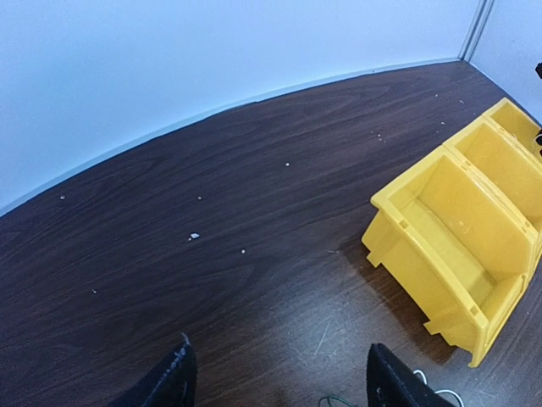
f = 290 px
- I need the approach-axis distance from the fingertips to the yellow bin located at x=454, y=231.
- 0.189 metres
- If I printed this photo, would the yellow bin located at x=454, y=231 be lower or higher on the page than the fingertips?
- Higher
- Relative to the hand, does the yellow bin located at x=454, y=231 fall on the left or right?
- Right
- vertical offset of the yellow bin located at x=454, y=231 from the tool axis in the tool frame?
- Down by 0.050 metres
